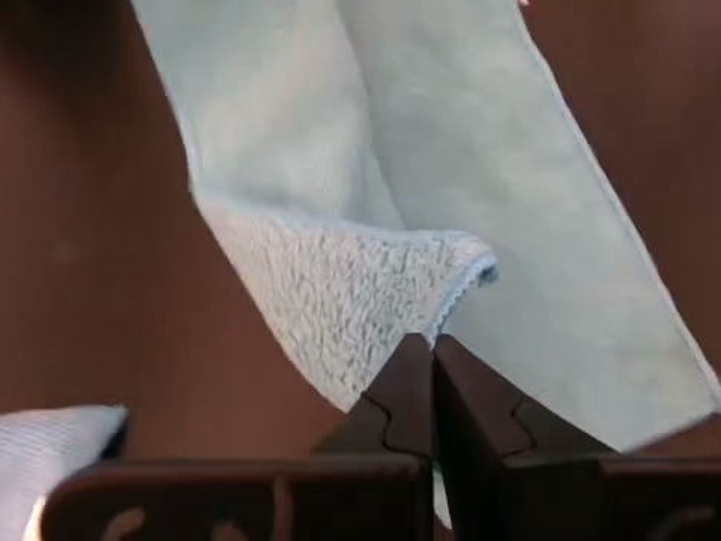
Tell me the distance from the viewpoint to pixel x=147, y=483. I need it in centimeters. about 3.6 cm
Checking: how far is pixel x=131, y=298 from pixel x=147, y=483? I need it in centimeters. about 21.0 cm
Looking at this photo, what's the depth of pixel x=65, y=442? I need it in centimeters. about 19.0 cm
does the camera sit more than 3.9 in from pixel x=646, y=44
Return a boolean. true
